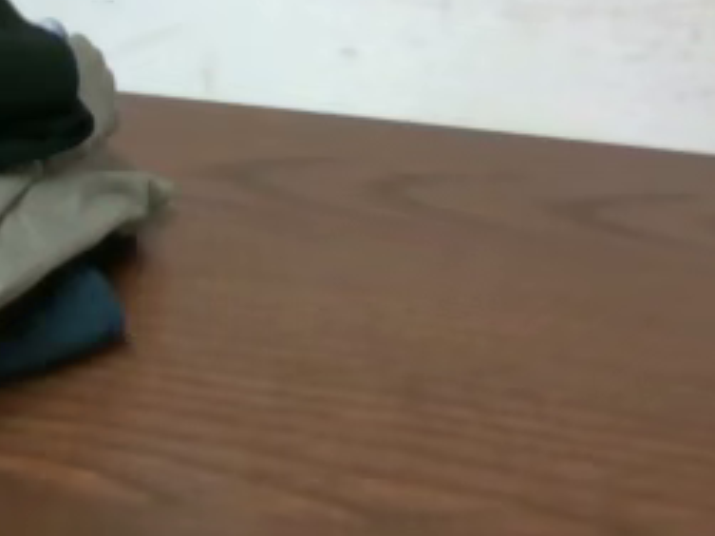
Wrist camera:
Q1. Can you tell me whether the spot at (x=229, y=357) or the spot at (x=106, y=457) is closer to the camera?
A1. The spot at (x=106, y=457)

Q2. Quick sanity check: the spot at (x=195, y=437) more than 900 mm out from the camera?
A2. No

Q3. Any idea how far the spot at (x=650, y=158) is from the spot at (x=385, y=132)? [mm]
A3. About 176 mm

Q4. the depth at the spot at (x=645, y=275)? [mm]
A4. About 489 mm

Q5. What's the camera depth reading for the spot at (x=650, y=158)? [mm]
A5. About 614 mm

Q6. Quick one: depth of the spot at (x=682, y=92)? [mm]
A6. About 620 mm

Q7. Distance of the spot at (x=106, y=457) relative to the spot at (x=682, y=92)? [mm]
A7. About 459 mm

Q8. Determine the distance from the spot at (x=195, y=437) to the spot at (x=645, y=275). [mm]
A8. About 262 mm

